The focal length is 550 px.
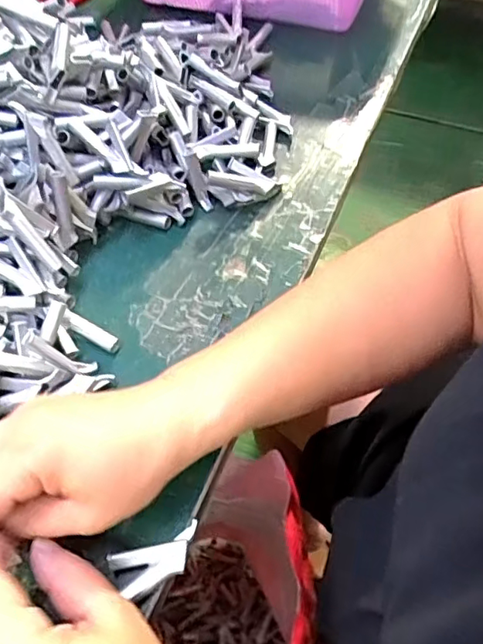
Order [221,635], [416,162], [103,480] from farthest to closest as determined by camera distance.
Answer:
[416,162]
[221,635]
[103,480]

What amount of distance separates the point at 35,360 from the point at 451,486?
0.249 meters

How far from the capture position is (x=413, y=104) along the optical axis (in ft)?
5.532

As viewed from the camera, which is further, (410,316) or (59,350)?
(59,350)

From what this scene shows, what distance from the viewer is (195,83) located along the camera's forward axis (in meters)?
0.459

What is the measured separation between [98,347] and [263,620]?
1.626 ft

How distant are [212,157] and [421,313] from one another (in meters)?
0.217

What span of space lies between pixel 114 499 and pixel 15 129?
0.887 ft

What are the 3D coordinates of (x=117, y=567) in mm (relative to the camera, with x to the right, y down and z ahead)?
(-61, 122, 284)

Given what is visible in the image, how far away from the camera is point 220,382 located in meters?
0.284

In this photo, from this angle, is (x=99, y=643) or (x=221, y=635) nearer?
(x=99, y=643)

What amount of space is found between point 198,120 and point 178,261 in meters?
0.130

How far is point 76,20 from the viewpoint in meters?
0.575

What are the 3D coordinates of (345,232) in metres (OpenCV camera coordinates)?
(0.251, -0.219, 1.323)

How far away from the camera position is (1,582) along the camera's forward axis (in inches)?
9.00

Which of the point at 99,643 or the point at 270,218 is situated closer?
the point at 99,643

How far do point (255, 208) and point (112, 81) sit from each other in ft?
0.489

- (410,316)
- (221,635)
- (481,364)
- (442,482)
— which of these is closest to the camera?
(442,482)

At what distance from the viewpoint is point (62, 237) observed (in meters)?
0.385

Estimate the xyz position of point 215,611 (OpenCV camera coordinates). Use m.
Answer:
(-0.032, 0.374, 0.734)

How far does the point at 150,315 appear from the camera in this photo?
38.1cm

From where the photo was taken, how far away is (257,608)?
71.4cm

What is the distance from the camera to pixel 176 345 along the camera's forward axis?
1.196 ft
